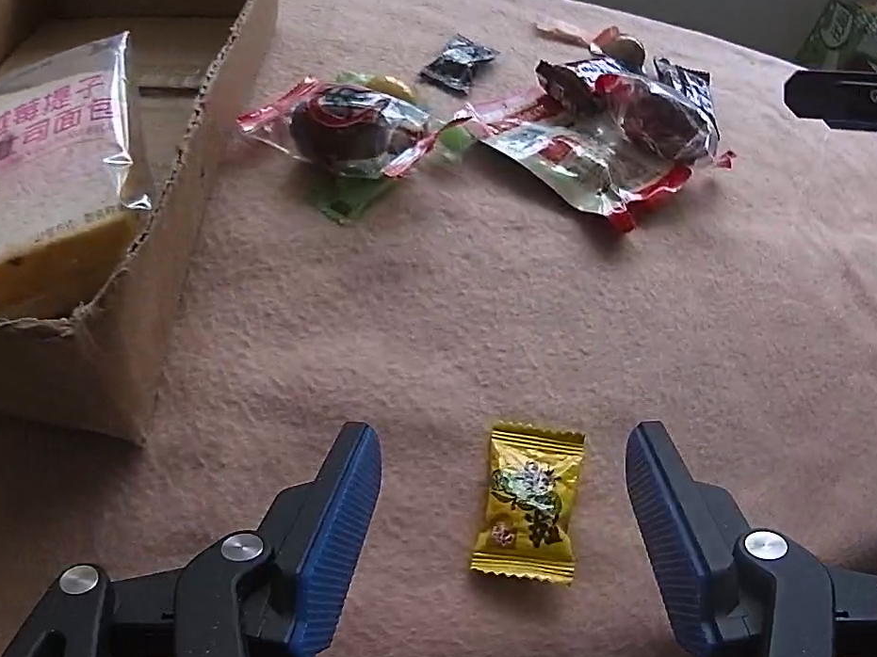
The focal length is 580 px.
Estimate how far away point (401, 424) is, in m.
0.164
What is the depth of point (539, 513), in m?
0.149
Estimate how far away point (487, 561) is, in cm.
14.3
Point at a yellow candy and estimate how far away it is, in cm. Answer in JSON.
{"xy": [529, 500], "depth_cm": 15.1}
